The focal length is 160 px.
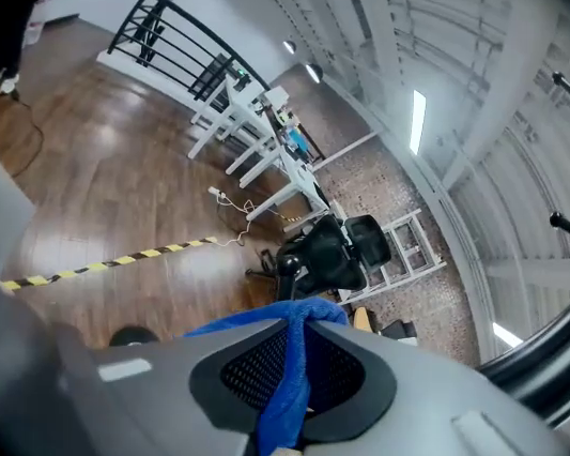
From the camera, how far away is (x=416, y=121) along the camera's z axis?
60.74 inches

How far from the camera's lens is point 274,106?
1456 millimetres

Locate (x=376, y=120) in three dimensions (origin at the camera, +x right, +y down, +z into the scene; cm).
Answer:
(225.1, -276.4, 331.7)

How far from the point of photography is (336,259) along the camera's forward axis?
3.152 feet

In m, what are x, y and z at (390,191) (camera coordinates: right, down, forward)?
(2.247, -0.826, 3.021)

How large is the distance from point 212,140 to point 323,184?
2.768 metres

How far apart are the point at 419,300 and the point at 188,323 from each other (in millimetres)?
3656

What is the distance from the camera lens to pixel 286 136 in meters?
2.024

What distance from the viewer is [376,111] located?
10.158 ft

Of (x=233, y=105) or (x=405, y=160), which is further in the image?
(x=405, y=160)

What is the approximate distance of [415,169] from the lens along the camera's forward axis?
107.82 inches

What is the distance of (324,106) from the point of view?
4270mm

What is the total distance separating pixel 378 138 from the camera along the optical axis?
3.321 m

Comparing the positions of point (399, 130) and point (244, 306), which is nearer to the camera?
point (244, 306)

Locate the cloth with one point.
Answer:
[291,376]

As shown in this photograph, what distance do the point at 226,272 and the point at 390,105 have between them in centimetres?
420.0

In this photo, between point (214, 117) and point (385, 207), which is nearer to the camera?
point (214, 117)

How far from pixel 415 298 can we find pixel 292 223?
9.325 ft
